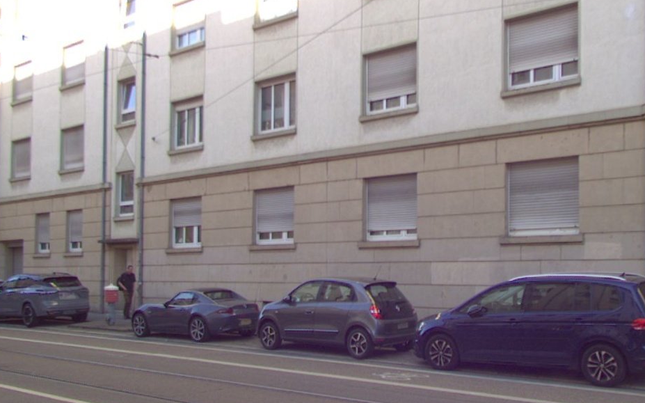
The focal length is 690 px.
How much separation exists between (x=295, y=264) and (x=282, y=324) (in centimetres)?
519

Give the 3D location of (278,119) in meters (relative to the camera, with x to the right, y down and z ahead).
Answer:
(-1.28, -2.35, 21.03)

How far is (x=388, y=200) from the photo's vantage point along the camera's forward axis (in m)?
17.9

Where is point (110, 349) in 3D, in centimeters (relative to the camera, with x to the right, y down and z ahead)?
(-455, 310, 1497)

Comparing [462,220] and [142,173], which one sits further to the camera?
[142,173]

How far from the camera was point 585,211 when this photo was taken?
14.3 m

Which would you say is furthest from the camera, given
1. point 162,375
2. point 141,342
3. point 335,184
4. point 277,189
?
point 277,189

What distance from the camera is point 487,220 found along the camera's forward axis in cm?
1574

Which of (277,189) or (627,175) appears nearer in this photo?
(627,175)

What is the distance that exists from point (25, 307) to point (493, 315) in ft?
52.7

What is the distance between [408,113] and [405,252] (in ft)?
11.1

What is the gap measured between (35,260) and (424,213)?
19142 millimetres

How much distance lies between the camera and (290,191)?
20283mm

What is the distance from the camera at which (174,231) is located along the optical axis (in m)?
23.8

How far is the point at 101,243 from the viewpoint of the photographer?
84.0ft

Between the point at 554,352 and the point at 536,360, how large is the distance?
330 millimetres

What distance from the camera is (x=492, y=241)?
1564cm

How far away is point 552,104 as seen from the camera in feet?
49.1

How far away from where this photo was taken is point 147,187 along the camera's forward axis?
2457 cm

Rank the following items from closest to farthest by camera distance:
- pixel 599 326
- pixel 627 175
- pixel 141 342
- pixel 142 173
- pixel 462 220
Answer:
pixel 599 326 → pixel 627 175 → pixel 462 220 → pixel 141 342 → pixel 142 173

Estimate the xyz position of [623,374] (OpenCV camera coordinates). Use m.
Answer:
(4.41, 2.44, 9.79)

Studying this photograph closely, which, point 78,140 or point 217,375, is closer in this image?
point 217,375

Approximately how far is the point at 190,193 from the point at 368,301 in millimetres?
11153
